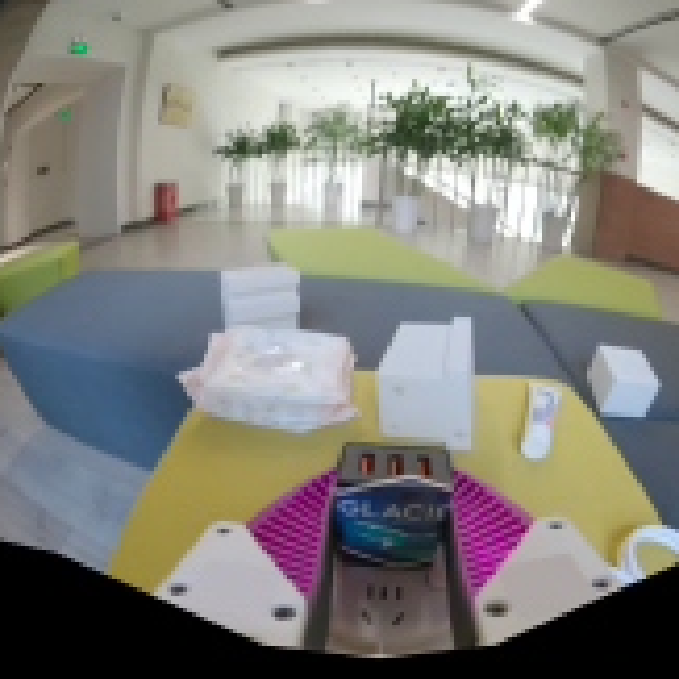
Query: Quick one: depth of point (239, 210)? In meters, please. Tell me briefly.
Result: Point (239, 210) has a depth from the camera of 5.286 m.
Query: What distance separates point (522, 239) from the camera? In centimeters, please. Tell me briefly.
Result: Point (522, 239) sits 426.5 cm from the camera.
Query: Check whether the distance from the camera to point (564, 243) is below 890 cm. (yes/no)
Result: Yes.
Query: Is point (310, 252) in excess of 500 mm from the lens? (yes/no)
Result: Yes.
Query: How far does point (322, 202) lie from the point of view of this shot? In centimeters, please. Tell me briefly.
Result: Point (322, 202) appears at a camera distance of 535.4 cm.
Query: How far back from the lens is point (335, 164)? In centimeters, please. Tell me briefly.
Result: In camera coordinates, point (335, 164) has a depth of 520.5 cm.
